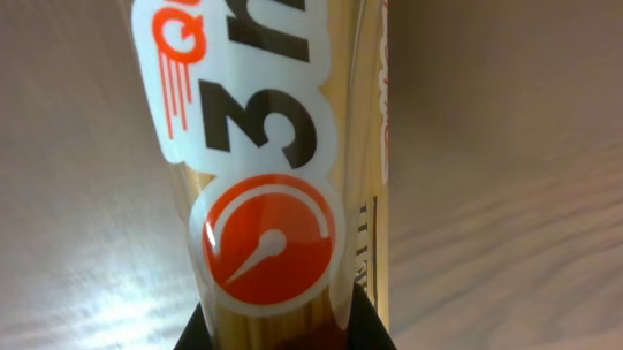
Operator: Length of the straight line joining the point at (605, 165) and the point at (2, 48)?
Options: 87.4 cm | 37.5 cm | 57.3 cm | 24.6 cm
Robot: 24.6 cm
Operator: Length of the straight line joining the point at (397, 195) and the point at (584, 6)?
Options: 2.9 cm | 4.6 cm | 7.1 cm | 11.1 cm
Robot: 11.1 cm
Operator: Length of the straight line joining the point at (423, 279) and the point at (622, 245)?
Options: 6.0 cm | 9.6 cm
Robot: 9.6 cm
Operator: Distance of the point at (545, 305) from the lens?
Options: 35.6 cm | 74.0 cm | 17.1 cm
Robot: 17.1 cm
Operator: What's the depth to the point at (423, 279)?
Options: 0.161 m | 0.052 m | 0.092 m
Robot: 0.161 m
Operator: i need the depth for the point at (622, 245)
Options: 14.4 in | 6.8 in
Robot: 6.8 in
